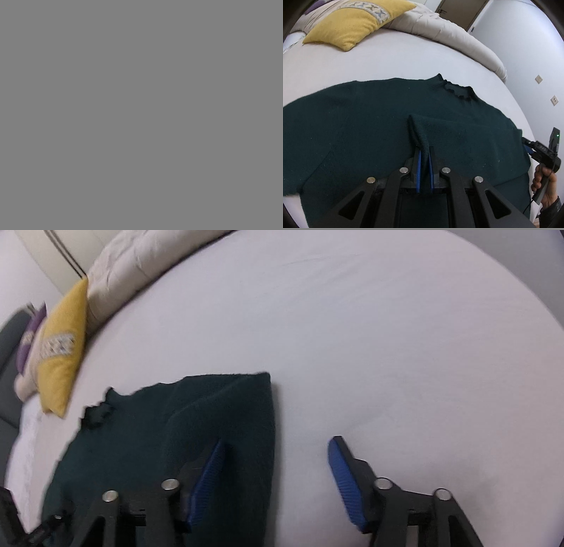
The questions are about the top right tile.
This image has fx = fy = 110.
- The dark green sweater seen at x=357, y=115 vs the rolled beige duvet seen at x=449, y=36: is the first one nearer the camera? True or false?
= True.
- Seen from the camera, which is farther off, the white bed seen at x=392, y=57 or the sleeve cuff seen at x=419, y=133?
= white bed
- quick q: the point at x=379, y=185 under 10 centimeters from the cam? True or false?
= True.
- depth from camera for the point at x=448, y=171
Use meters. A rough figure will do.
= 0.08
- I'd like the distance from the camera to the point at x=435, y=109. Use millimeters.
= 166
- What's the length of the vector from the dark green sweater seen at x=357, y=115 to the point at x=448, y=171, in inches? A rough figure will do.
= 4
